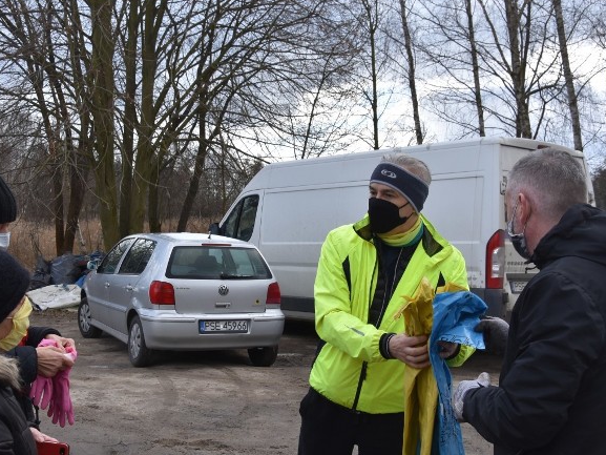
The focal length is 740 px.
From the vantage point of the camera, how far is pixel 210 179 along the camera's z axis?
59.0 feet

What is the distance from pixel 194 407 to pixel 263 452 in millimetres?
1526

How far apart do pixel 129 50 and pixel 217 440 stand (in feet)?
37.3

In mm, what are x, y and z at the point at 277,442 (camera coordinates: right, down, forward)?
(-208, 1772, 6023)

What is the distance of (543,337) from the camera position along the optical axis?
197cm

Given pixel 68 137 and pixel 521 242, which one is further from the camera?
pixel 68 137

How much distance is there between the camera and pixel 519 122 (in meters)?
20.8

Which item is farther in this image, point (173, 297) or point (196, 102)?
point (196, 102)

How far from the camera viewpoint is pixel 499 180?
896cm

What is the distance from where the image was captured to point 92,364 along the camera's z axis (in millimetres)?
9144

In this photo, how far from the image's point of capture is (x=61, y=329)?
12.4 metres

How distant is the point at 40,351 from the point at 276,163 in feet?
31.5

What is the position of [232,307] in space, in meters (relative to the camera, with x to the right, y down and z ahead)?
(-0.87, 0.98, 9.03)

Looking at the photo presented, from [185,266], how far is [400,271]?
6289 mm

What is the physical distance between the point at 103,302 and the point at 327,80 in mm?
8019

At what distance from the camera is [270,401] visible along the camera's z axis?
7.42 meters

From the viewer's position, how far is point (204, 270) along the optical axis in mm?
9087

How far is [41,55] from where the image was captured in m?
14.2

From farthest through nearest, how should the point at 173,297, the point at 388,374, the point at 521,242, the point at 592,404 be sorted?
the point at 173,297 > the point at 388,374 > the point at 521,242 > the point at 592,404

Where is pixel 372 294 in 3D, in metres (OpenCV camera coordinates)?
(0.28, 0.27, 2.98)

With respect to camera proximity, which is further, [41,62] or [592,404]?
[41,62]

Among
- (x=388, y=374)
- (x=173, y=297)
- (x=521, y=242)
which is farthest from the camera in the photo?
(x=173, y=297)

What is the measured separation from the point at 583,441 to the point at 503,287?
707 centimetres
